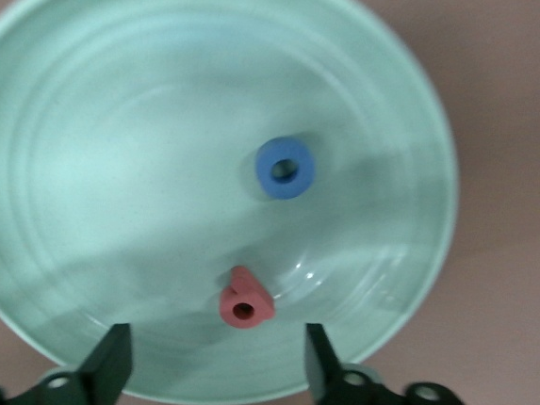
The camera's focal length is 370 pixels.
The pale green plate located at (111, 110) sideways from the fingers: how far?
In the left-right direction, the pale green plate located at (111, 110) is displaced from the claw by 0.041 metres left.
